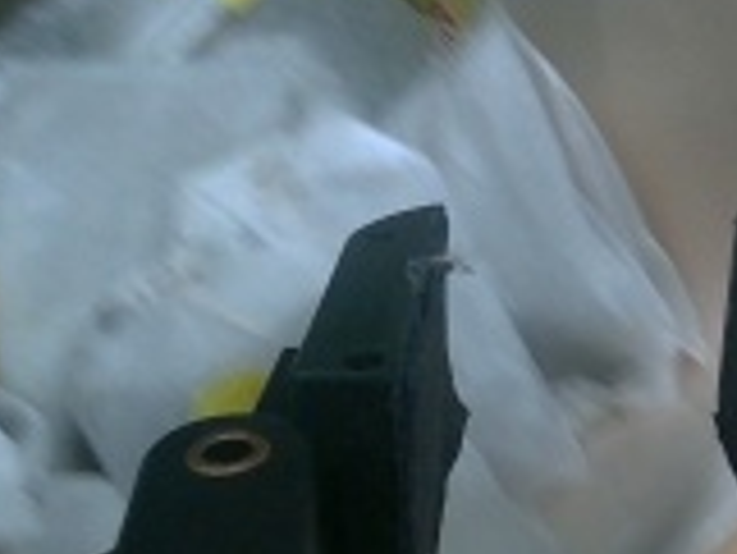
Input: How far off is the box at (629, 6) from whoever took this picture?
Options: 7.1 centimeters | 22.3 centimeters | 12.6 centimeters | 39.4 centimeters
Output: 12.6 centimeters
Input: In this picture, how far from the camera is the point at (75, 254)?
Options: 25.4 centimeters | 6.8 centimeters | 13.1 centimeters
Output: 13.1 centimeters
Input: How far is the point at (75, 254) from the box at (629, 6)?
Options: 5.5 centimeters | 4.0 centimeters | 10.9 centimeters | 7.8 centimeters
Output: 7.8 centimeters
